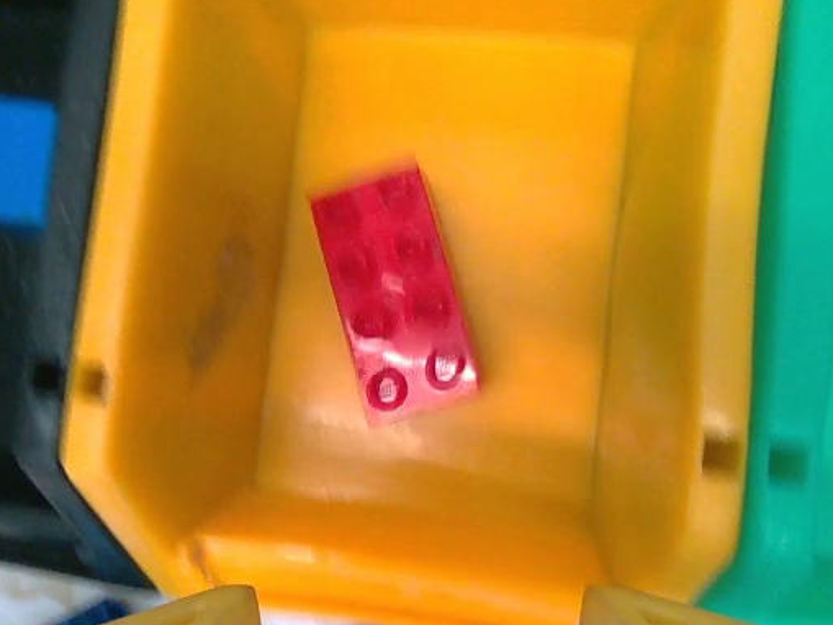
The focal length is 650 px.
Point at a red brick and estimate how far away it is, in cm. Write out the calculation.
Pixel: (393, 295)
Edge pixels: (365, 183), (427, 408)
Span in the image = √((427 - 365)² + (408 - 183)²) = 233 px
Real span ≈ 6.3 cm
Depth = focal length · real span / span in the image = 650 · 6.3 / 233 = 17.6 cm
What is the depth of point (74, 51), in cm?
12.4
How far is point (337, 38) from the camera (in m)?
0.196
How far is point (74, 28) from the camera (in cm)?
12.4
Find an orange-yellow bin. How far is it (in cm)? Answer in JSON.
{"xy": [661, 303], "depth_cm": 13.2}
